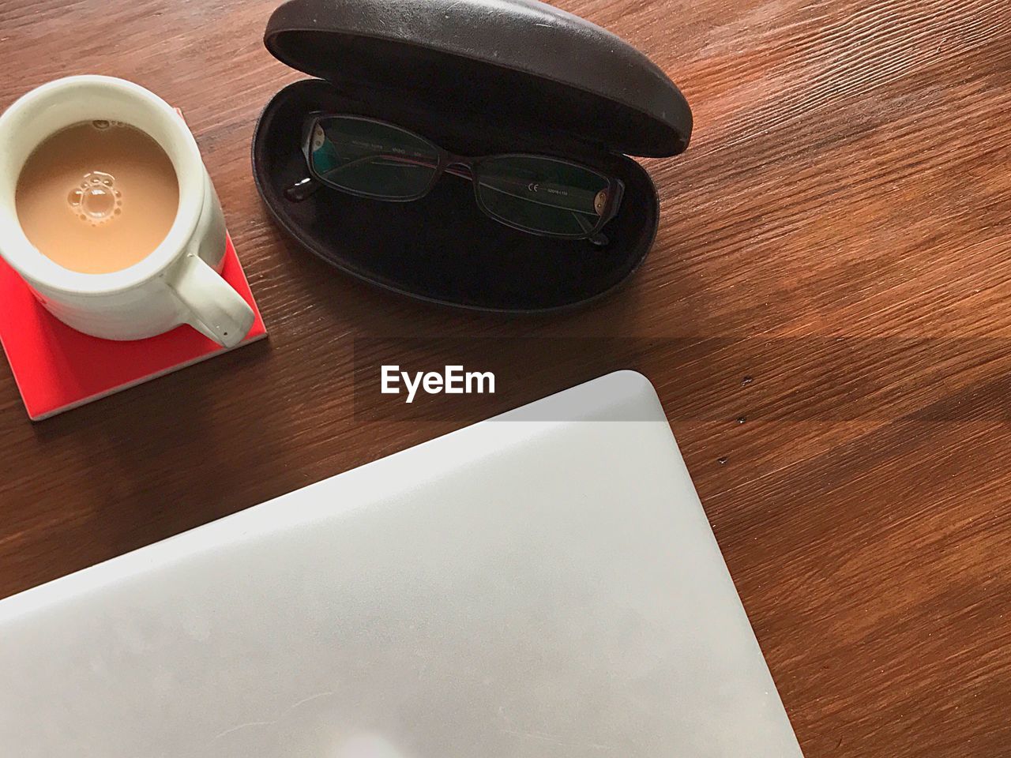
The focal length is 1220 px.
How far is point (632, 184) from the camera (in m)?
0.540
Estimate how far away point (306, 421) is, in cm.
54.4
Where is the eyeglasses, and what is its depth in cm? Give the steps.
Location: (425, 162)
Opposite edges: (303, 147), (616, 210)
Size in pixels = sqrt((616 - 303)^2 + (210 - 147)^2) = 319 px
True size ≈ 14.1 cm
Distance from the camera = focal length * true size / size in pixels = 1220 * 14.1 / 319 = 53.9 cm
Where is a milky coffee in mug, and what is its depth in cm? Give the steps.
Location: (96, 197)
Opposite edges: (17, 213), (177, 181)
Size in pixels = sqrt((177 - 17)^2 + (213 - 181)^2) = 163 px
True size ≈ 6.3 cm
Distance from the camera = focal length * true size / size in pixels = 1220 * 6.3 / 163 = 47.2 cm
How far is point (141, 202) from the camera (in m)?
0.476
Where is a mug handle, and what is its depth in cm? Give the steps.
Location: (212, 302)
Opposite edges: (180, 262), (242, 339)
Size in pixels = sqrt((242 - 180)^2 + (339 - 262)^2) = 99 px
True size ≈ 3.7 cm
Distance from the camera = focal length * true size / size in pixels = 1220 * 3.7 / 99 = 45.6 cm
